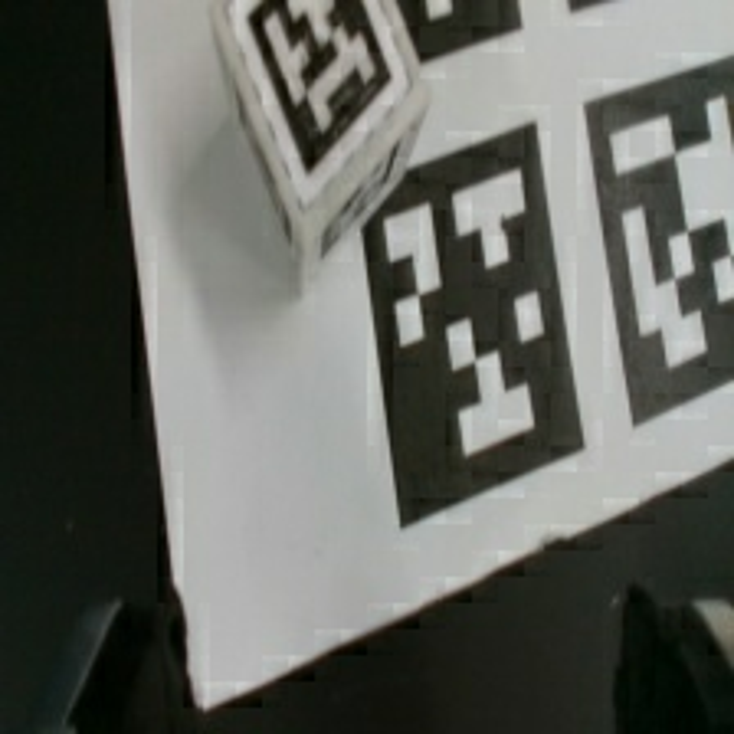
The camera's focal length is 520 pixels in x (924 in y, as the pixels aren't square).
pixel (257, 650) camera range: 118 mm.
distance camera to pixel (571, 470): 129 mm.
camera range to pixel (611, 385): 131 mm.
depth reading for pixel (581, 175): 134 mm.
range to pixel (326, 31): 97 mm.
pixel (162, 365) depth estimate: 119 mm.
